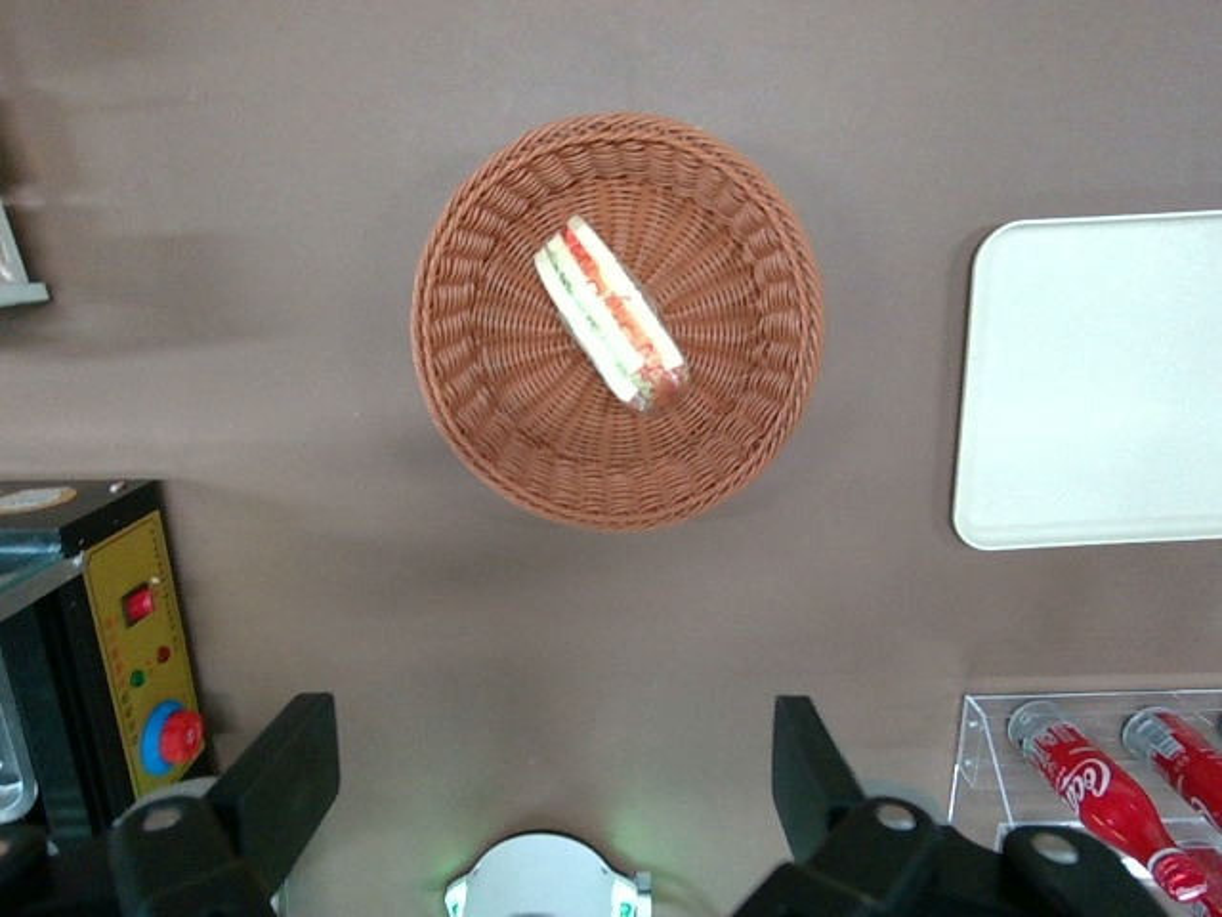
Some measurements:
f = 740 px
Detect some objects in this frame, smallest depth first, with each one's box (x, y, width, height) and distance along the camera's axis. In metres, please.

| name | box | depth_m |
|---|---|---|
| round wicker basket | [412, 115, 411, 414] | 0.553 |
| red cola bottle | [1008, 701, 201, 201] | 0.555 |
| white rectangular tray | [955, 212, 267, 338] | 0.595 |
| red cola bottle | [1123, 707, 99, 124] | 0.640 |
| clear plastic bin | [949, 690, 273, 160] | 0.703 |

